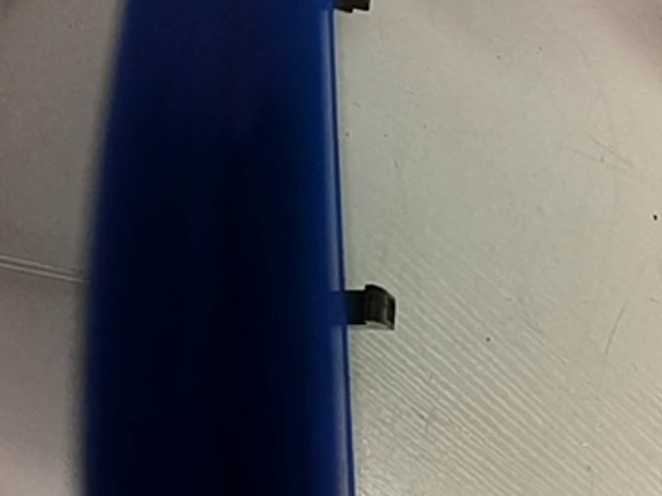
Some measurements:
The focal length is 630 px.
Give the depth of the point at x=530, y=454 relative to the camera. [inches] 10.7
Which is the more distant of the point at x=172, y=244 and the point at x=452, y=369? point at x=452, y=369
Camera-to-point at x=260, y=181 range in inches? 9.7
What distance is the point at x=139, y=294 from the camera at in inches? 8.5
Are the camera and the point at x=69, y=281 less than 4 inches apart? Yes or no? No
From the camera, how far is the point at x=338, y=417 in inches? 9.4
